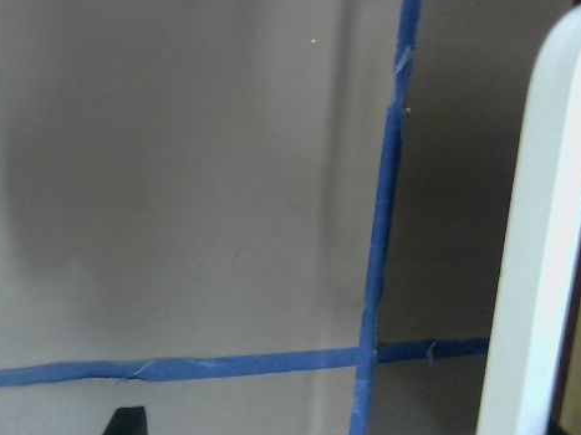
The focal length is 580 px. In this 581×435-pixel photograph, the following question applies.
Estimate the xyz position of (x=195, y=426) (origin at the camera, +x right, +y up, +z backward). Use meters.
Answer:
(-0.043, -0.096, -0.264)

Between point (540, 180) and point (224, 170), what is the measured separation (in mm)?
136

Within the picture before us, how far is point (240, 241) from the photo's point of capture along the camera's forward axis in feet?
0.831

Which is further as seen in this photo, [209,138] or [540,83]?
[209,138]

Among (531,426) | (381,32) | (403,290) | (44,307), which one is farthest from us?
(403,290)

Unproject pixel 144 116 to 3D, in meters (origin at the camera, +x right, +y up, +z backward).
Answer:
(-0.058, 0.040, -0.227)

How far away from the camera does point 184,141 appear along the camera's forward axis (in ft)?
0.771

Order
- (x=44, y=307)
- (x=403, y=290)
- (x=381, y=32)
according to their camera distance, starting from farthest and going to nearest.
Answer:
(x=403, y=290) → (x=381, y=32) → (x=44, y=307)

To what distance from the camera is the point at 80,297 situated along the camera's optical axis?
233 millimetres

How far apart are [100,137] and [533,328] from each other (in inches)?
6.57

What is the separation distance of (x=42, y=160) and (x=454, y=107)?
18.6cm

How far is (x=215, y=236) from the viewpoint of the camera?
0.249 m

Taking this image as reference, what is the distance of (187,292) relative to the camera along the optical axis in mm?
249

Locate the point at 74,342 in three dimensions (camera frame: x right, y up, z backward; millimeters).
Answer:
(-89, -52, -236)

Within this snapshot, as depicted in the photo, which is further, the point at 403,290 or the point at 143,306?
the point at 403,290

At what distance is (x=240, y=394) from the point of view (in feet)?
0.883

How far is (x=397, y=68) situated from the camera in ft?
0.862

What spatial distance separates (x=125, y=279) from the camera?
238mm

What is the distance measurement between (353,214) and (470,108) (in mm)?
78

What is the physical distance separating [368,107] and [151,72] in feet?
0.321

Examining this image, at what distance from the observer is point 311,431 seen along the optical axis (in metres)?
0.288

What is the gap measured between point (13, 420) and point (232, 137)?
5.80 inches
